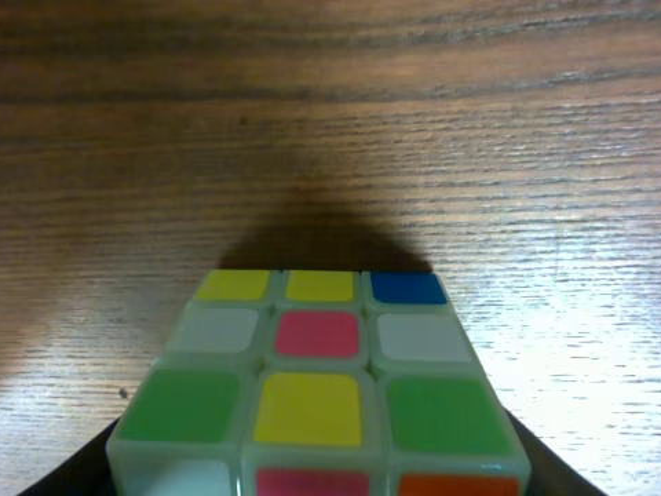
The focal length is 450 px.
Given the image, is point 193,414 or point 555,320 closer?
point 193,414

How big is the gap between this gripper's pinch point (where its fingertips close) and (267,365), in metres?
0.026

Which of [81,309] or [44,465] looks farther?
[44,465]

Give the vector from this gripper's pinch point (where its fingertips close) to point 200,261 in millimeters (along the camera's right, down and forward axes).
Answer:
(-26, -31, 16)

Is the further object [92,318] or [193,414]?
[92,318]

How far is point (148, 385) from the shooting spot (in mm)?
69

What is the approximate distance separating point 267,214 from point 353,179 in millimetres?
22

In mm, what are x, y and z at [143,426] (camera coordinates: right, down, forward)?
(-27, 25, 62)

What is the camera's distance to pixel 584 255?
4.26 inches

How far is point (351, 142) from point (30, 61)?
7.4cm

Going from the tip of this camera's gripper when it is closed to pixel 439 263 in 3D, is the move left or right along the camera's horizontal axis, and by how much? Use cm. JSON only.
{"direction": "right", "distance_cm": 3.3}

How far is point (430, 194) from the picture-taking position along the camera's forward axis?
10.3 centimetres

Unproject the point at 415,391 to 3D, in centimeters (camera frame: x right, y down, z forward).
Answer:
(1.3, 2.2, 7.0)

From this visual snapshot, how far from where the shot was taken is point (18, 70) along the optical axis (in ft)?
0.310

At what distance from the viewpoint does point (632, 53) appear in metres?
0.092

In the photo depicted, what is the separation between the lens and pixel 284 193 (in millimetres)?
104

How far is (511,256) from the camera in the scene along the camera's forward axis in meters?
0.109

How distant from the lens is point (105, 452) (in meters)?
0.063

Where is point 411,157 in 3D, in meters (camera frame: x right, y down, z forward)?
(0.018, -0.020, 0.100)

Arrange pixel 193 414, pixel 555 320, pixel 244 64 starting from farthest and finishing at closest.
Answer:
pixel 555 320 → pixel 244 64 → pixel 193 414

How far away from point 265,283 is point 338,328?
0.023 metres

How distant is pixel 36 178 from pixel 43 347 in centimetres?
5.0

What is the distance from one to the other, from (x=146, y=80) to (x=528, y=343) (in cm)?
11.1

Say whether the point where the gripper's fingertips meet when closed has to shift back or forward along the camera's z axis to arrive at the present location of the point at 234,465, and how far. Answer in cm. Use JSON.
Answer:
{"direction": "back", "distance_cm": 3.5}

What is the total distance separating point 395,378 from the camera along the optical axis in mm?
73

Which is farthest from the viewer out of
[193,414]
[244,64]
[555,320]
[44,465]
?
[44,465]
